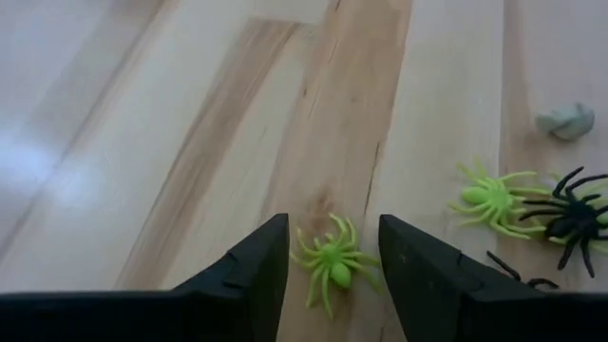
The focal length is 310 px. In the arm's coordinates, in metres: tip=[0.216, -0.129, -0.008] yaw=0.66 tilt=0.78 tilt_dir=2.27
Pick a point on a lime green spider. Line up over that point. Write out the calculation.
Lime green spider: pixel (332, 266)
Spot straight below the gripper: (334, 230)
Offset right in the image ~ -0.001 m
Offset up in the image ~ -0.013 m
Image right, in the arm's axes = (cos(yaw), sin(yaw)) = (cos(0.66), sin(0.66)) = (0.790, 0.613)
Image up, in the arm's axes = (-sin(yaw), cos(yaw)) = (-0.613, 0.790)
Move = offset right * image right + offset up * image up = -0.001 * (0.790, 0.613) + (-0.013) * (-0.613, 0.790) = (0.007, -0.011) m
Target = tip + move = (0.216, -0.129) + (0.007, -0.011) = (0.223, -0.140) m
Length of the move = sqrt(0.007**2 + (-0.011)**2) = 0.013 m
Lined up already (within 0.02 m)? 0.013 < 0.02, so yes
